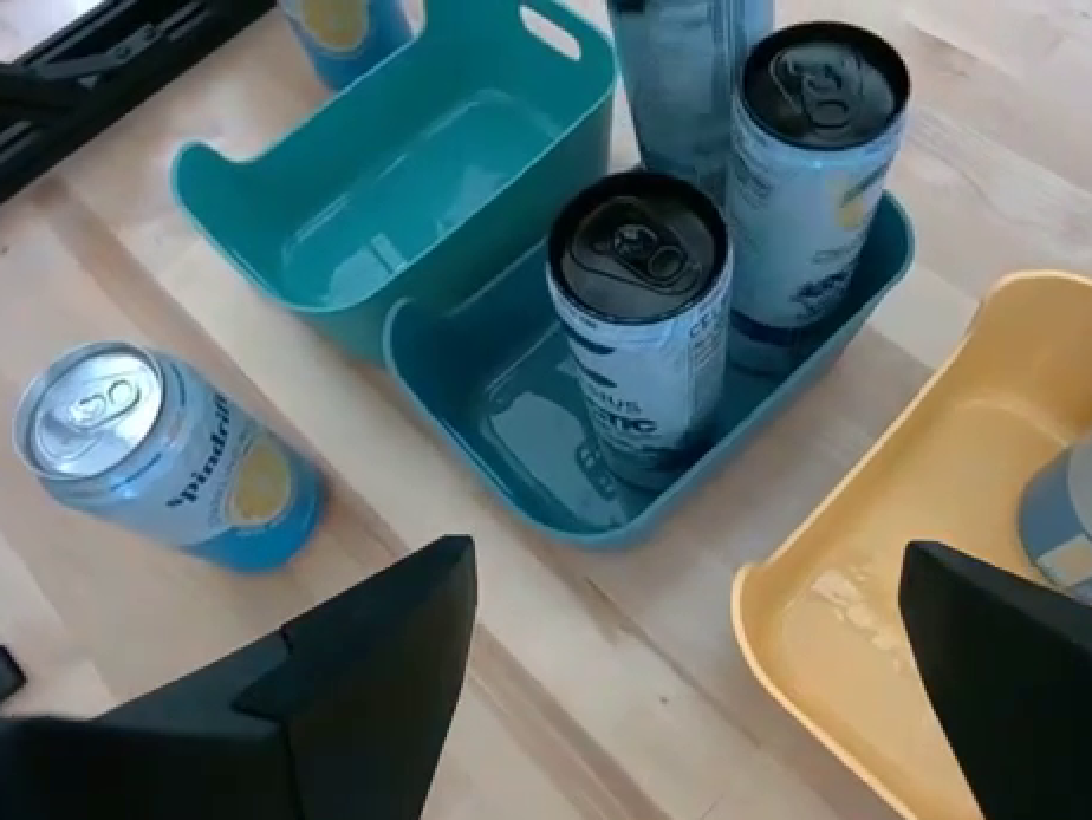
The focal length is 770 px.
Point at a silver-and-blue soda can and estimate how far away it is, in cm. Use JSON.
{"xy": [147, 450], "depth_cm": 26.2}
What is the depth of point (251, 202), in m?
0.409
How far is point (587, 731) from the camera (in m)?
0.326
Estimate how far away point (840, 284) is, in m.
0.305
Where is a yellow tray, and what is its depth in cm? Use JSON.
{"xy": [1034, 379], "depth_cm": 34.5}
